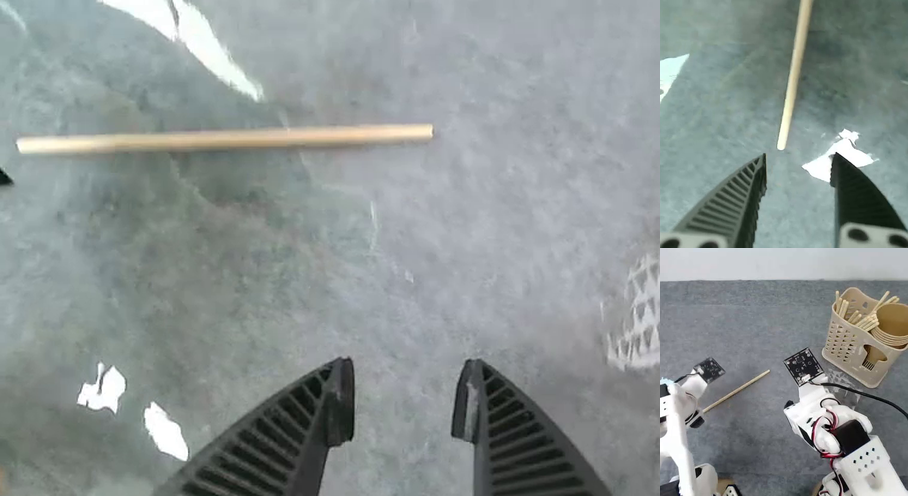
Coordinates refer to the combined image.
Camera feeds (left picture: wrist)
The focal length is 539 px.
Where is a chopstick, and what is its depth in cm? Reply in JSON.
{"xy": [229, 141], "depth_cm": 26.0}
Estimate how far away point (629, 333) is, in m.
0.242
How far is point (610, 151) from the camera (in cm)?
26.1
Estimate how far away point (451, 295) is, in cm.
24.5
